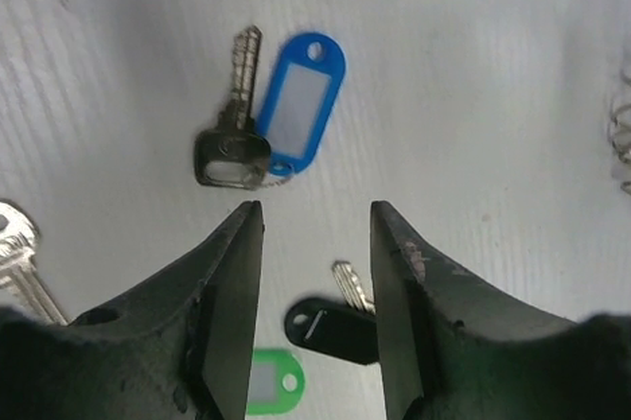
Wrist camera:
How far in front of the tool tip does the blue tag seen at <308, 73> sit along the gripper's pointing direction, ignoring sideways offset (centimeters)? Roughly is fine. I'd say 4 cm.
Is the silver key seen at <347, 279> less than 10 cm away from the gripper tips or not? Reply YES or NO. YES
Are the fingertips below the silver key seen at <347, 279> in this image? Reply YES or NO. NO.
